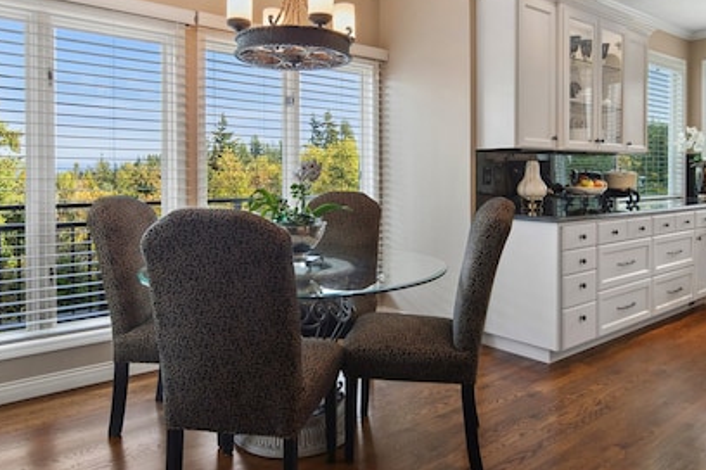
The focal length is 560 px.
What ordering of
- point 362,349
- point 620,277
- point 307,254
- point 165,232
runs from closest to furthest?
point 165,232 < point 362,349 < point 307,254 < point 620,277

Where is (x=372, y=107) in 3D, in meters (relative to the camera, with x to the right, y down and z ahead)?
(0.16, -0.97, 4.22)

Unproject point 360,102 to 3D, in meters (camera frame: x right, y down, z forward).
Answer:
(0.06, -1.00, 4.19)

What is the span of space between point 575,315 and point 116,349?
261cm

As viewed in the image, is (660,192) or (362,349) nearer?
(362,349)

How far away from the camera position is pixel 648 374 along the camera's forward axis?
10.7 ft

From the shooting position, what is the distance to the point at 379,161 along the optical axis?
169 inches

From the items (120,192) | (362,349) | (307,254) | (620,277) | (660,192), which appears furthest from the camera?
(660,192)

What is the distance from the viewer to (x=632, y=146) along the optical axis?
173 inches

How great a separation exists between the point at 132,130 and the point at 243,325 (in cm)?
198

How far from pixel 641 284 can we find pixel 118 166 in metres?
3.59

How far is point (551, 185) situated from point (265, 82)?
2205 mm

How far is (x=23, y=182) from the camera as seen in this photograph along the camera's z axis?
289 cm

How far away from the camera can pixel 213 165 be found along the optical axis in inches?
137

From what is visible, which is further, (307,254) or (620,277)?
(620,277)

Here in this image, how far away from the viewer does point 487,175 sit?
3.75 meters

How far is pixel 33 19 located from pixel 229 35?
1057 millimetres

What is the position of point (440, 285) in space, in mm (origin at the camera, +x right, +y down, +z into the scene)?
(618, 353, 3945)

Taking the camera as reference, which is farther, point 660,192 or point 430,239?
point 660,192

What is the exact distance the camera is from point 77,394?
10.0 ft

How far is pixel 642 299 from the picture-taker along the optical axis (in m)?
4.05

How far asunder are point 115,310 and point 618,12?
3.95 metres

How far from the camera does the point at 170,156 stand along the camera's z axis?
3329 millimetres
